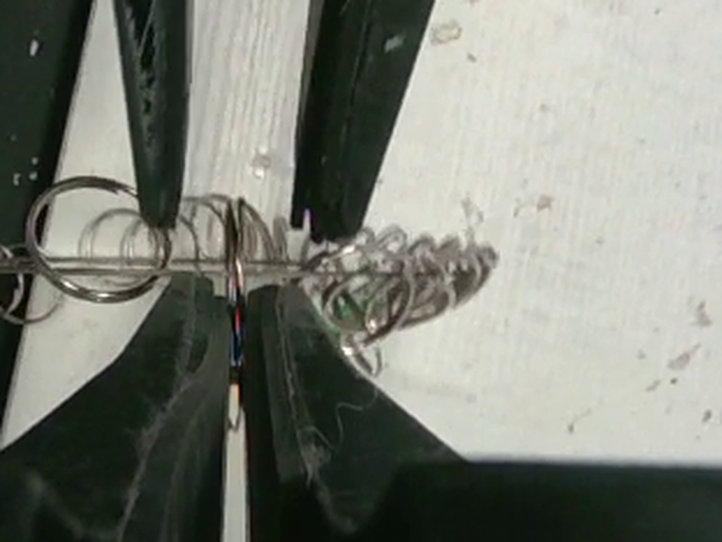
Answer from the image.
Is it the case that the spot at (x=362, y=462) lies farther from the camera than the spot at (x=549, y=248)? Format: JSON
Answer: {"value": false}
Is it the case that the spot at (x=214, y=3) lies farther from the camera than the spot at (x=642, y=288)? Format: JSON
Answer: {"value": false}
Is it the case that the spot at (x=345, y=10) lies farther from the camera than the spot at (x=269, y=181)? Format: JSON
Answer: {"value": false}
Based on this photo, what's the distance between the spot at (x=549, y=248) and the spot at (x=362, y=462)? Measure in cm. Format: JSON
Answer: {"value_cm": 25.6}
